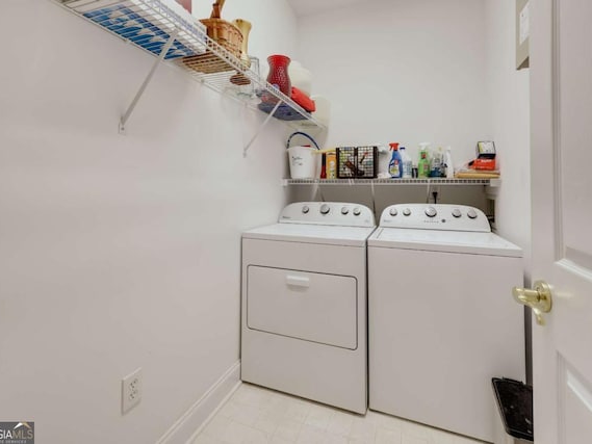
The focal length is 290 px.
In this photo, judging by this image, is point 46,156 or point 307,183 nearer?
point 46,156

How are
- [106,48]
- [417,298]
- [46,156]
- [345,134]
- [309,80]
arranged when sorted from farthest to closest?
[345,134] → [309,80] → [417,298] → [106,48] → [46,156]

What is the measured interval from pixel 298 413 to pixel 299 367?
0.71 feet

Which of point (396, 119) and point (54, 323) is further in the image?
point (396, 119)

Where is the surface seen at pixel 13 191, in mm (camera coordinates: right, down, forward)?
(-724, -77, 751)

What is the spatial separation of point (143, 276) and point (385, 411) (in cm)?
136

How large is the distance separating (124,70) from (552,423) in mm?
1566

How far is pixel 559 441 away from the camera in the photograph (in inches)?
22.7

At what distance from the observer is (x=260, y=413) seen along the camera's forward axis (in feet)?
5.00

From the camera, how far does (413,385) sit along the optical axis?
1.42 metres

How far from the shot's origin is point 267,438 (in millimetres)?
1364

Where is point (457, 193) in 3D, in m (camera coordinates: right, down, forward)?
(1.24, -0.22, 2.19)

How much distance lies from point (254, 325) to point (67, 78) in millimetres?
1415

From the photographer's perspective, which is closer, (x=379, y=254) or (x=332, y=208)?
(x=379, y=254)

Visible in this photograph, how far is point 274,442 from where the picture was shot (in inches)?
52.7

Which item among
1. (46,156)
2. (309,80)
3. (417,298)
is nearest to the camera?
(46,156)

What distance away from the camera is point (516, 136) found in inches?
57.3

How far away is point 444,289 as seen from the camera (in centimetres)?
135

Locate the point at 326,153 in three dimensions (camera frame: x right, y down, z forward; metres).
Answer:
(0.25, -0.56, 2.36)

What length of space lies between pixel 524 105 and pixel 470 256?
757 mm

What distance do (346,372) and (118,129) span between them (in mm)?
1502

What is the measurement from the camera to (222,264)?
62.7 inches

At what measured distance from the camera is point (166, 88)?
47.4 inches
